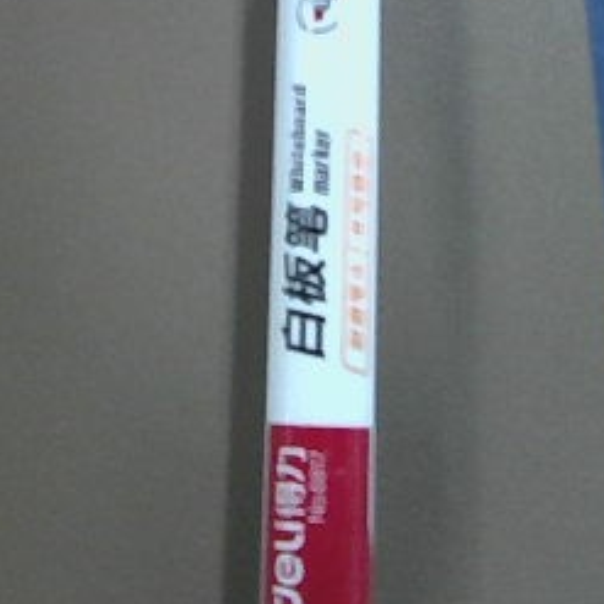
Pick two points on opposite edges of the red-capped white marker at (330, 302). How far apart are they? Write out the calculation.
True span ≈ 1.5 cm
Opposite edges: (271, 302), (376, 303)
Apparent span = √((376 − 271)² + (303 − 302)²) = 105 px
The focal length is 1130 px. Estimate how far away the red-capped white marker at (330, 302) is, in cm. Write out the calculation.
Depth = focal length × true span / apparent span = 1130 × 1.5 / 105 = 16.1 cm
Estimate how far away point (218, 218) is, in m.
0.178
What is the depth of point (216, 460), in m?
0.170
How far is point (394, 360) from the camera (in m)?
0.174
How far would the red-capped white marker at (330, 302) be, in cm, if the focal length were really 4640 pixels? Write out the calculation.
Depth = focal length × true span / apparent span = 4640 × 1.5 / 105 = 66.3 cm
